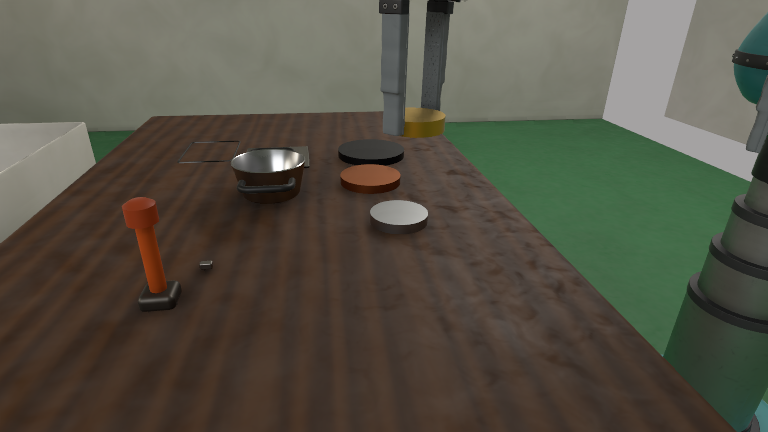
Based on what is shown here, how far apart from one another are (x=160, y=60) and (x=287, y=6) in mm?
1128

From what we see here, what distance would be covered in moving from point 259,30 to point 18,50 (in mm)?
1844

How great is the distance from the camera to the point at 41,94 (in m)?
3.756

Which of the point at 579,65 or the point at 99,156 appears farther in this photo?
the point at 579,65

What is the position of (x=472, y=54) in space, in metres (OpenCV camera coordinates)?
(0.795, -1.451, 4.163)

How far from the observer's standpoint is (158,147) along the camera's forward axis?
3.052 ft

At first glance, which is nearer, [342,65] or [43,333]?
[43,333]

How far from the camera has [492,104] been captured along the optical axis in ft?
14.420

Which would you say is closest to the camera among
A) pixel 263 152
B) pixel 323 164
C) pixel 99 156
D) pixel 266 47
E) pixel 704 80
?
pixel 263 152

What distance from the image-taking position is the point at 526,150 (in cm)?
366.3

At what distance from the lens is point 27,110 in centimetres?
379.1

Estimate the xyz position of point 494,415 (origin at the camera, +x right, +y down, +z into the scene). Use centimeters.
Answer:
(8.4, 15.1, 35.1)

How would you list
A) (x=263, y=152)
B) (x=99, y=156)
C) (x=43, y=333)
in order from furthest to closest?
1. (x=99, y=156)
2. (x=263, y=152)
3. (x=43, y=333)

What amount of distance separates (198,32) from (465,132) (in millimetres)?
2370

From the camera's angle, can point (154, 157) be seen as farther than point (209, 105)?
No

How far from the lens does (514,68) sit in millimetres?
4279

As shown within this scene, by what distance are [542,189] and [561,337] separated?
265.2 centimetres

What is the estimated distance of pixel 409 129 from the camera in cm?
41.0

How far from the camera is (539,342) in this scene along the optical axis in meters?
0.425

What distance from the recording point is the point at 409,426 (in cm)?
34.1

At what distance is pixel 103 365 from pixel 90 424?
0.207 feet

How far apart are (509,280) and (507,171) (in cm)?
282.4

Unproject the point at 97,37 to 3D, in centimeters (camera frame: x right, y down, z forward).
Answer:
(-225.4, -140.4, 364.5)
